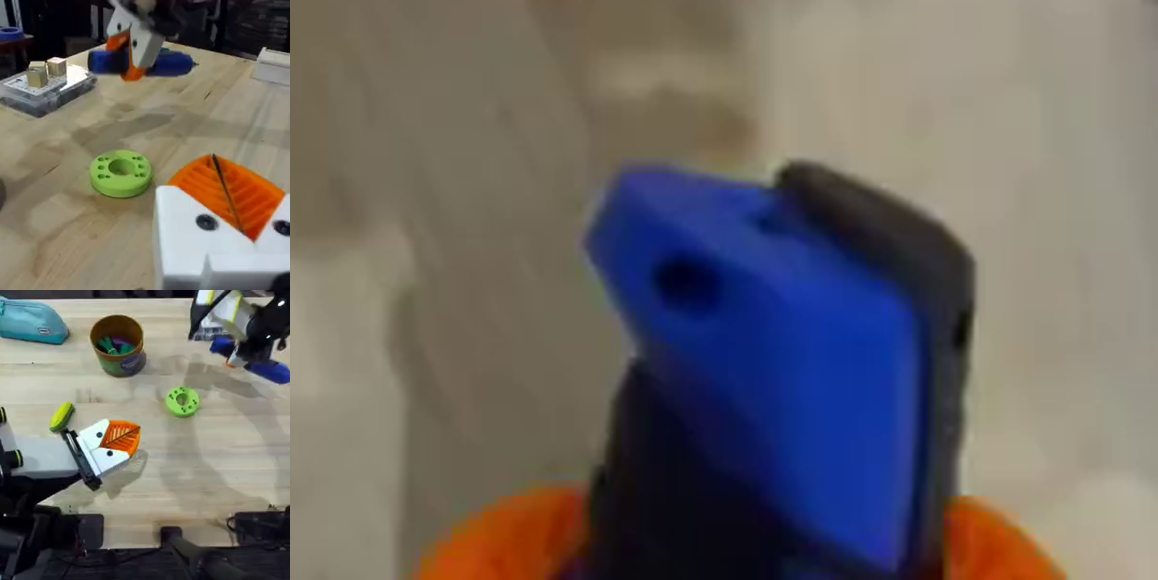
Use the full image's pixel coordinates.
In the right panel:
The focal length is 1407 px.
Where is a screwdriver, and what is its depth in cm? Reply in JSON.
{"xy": [776, 370], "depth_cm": 14.6}
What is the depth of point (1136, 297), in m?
0.317
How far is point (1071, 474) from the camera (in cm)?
33.2
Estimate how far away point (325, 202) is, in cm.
24.9
